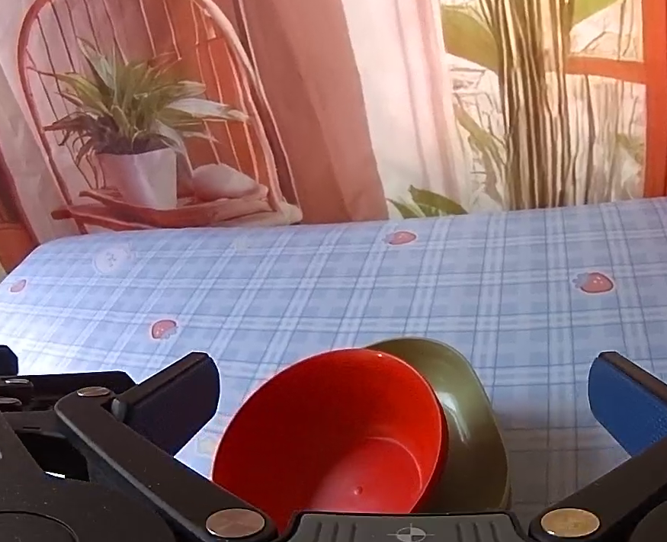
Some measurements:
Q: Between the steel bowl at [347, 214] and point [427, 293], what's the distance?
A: not in this picture
Q: How far into the scene is point [344, 118], counting from the camera?
A: 60.6 centimeters
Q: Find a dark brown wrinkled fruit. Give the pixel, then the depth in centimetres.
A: not in this picture
Q: the green bowl at [468, 413] further than 40 centimeters from cam
A: no
